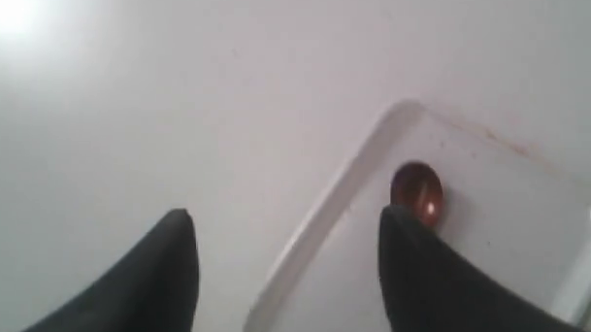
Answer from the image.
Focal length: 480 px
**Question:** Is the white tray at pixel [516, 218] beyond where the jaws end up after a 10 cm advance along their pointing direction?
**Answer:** Yes.

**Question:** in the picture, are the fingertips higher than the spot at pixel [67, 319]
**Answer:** Yes.

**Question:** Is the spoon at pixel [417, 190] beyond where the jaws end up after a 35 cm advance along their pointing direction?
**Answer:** No.

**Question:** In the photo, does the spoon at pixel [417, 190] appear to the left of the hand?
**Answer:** No.

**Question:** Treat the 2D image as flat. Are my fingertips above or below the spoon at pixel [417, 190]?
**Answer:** Below.

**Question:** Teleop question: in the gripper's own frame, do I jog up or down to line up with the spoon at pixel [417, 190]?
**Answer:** Down.

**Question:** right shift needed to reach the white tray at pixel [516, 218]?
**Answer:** Yes.

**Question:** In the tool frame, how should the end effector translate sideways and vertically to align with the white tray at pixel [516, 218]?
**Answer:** Right: 18.9 cm, down: 12.2 cm.

